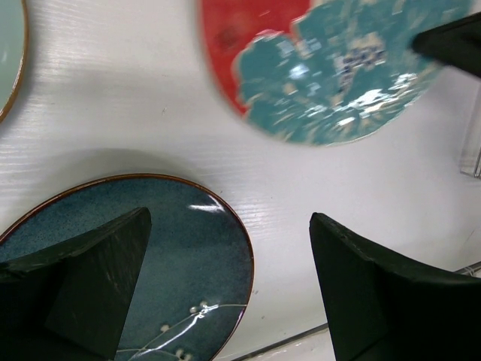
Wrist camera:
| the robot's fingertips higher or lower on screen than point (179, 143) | Lower. |
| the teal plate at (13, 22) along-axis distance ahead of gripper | 89 millimetres. |
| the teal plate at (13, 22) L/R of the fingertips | Left. |
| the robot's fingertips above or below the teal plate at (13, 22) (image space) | Below. |
